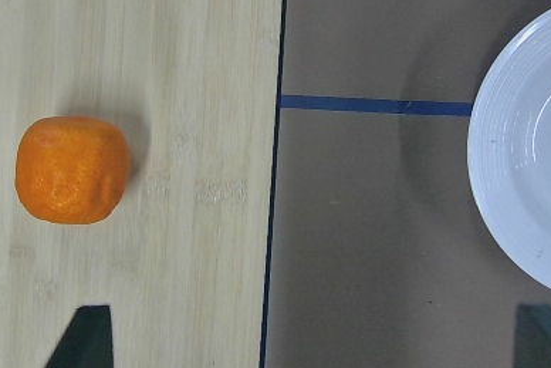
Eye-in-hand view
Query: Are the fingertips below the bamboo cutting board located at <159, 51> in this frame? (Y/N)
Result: Y.
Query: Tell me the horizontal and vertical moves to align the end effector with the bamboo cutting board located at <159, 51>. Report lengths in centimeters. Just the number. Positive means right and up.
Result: [-8.4, 4.9]
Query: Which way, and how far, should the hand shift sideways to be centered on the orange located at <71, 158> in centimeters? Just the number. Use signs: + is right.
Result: -13.0
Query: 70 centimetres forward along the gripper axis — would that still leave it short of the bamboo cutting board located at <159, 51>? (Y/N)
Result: N.
